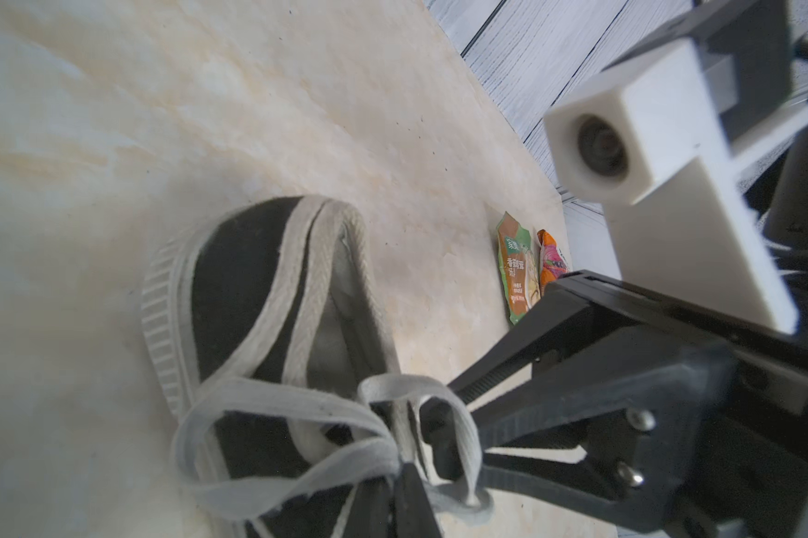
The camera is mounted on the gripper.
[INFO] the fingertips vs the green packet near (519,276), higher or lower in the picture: lower
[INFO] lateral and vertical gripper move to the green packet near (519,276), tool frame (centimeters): right: 17, down: 7
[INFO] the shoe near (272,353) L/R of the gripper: left
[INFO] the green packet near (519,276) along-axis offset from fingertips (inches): 12
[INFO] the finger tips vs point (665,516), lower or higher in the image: higher
